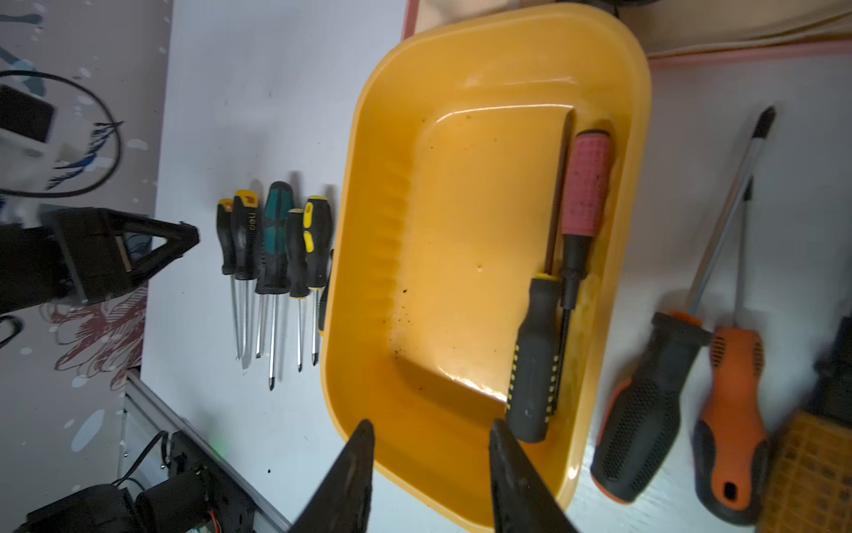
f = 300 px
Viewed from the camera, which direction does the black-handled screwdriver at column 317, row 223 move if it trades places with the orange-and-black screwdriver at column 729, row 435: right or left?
right

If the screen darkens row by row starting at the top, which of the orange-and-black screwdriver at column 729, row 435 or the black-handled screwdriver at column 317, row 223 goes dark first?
the black-handled screwdriver

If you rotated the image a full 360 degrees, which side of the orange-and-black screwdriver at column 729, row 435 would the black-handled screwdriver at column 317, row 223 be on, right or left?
left

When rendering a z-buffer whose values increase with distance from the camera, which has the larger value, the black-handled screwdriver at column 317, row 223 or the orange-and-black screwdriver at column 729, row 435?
the black-handled screwdriver

